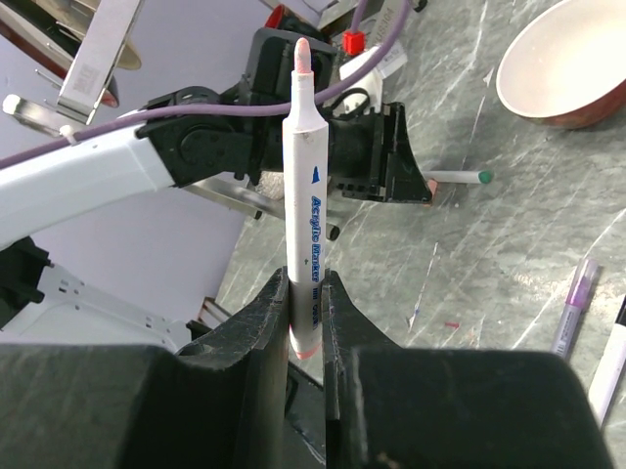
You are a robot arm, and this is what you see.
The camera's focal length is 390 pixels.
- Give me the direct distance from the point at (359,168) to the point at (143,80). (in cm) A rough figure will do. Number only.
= 55
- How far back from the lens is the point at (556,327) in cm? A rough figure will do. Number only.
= 31
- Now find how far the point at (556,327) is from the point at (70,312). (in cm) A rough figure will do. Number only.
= 45
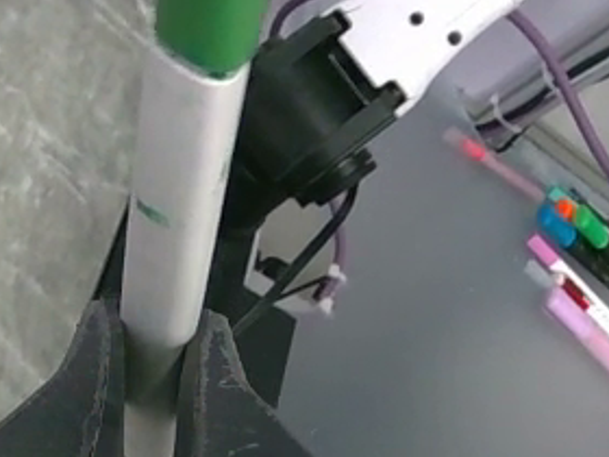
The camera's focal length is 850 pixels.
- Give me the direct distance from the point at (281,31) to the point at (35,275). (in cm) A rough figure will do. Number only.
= 33
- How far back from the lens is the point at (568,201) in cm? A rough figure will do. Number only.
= 81
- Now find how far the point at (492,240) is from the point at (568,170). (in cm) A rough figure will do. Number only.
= 19
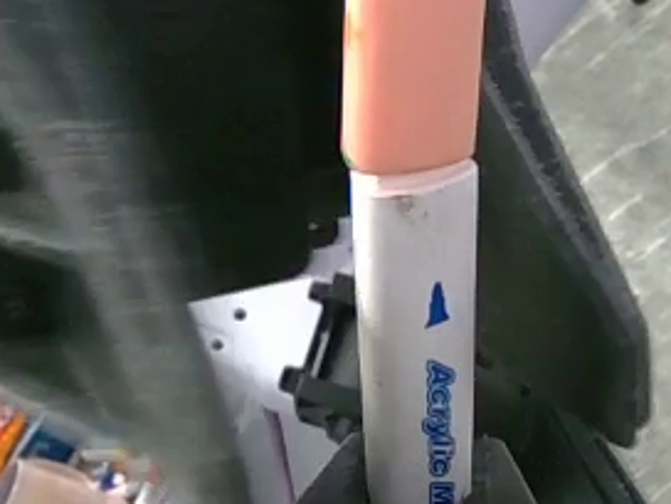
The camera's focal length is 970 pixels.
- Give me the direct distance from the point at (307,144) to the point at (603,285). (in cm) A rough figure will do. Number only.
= 7
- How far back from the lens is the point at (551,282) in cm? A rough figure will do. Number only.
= 11
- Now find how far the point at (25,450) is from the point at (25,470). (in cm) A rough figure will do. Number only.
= 20
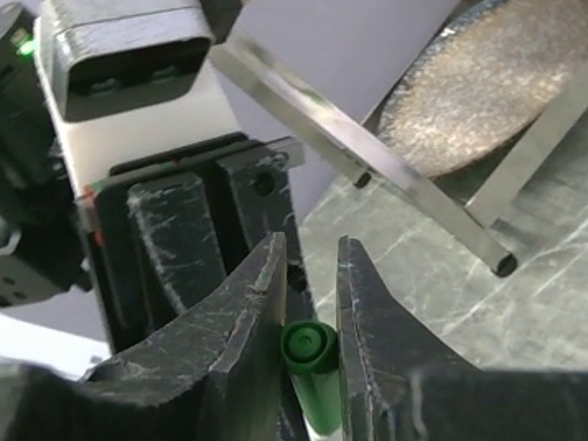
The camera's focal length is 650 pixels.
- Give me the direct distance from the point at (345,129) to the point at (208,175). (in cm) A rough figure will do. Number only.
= 28
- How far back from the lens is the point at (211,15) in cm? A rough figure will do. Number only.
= 19
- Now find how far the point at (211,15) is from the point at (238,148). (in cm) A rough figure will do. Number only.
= 4
